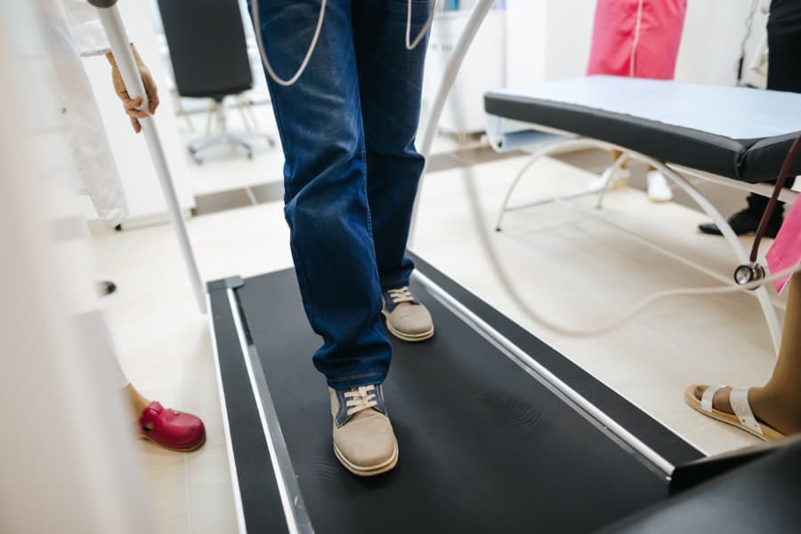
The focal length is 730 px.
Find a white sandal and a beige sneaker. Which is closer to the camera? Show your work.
White sandal: pixel (737, 408), depth ≈ 136.3 cm
Beige sneaker: pixel (363, 431), depth ≈ 123.7 cm
Depths: 123.7 < 136.3
Answer: beige sneaker
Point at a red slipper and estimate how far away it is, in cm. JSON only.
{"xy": [172, 428], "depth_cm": 141.5}
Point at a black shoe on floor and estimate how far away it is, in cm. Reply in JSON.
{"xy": [744, 224], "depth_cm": 212.0}
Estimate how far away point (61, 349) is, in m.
0.630
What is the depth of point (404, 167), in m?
1.443
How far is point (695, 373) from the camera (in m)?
1.550
